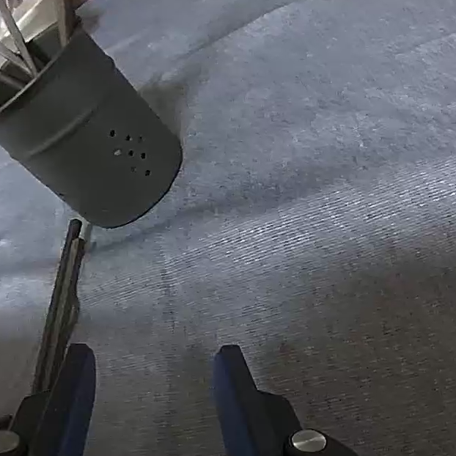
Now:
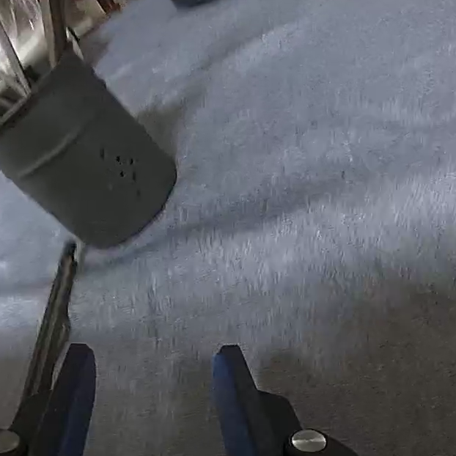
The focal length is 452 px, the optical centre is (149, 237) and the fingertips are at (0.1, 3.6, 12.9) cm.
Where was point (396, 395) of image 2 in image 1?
[413, 378]
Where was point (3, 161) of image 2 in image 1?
[10, 142]
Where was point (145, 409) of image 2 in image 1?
[162, 393]
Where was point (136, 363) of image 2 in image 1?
[152, 345]
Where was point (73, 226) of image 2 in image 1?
[80, 205]
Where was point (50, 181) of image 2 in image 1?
[59, 161]
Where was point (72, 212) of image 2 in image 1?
[81, 192]
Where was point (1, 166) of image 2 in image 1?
[8, 147]
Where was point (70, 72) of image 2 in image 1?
[80, 52]
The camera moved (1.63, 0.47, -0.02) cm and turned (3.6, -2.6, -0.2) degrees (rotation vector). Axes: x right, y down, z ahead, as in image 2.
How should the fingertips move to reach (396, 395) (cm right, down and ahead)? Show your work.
Same point in image 1: (413, 378)
Lens distortion: too large to triangulate
Depth ≈ 12.0 cm
Right of the camera ≈ 7.8 cm
Down from the camera ≈ 5.0 cm
Offset = (right, down, depth) - fingertips = (7.8, 5.0, 12.0) - (0.1, 3.6, 12.9) = (7.7, 1.4, -0.9) cm
Between the fingers? no
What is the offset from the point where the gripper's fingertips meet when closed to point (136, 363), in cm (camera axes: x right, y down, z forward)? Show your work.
Same point in image 1: (152, 345)
Lens distortion: small
Corrected for the turn = (152, 345) rotated by (-3.6, 2.6, 0.2) degrees = (172, 376)
Disparity in x = 172 - 136 = 36 px
Pixels from centre = 172 - 149 = 23 px
Depth = (focal length × move right - pixels from centre × move ahead) / disparity = (452 × 1.63 - 23 × (-0.02)) / 36 = (736.76 - (-0.46)) / 36 = 737.22 / 36 = 20.5 cm
Right of the camera ≈ -0.6 cm
Down from the camera ≈ 5.9 cm
Offset = (right, down, depth) - fingertips = (-0.6, 5.9, 20.5) - (0.1, 3.6, 12.9) = (-0.7, 2.3, 7.6) cm
Between the fingers? no
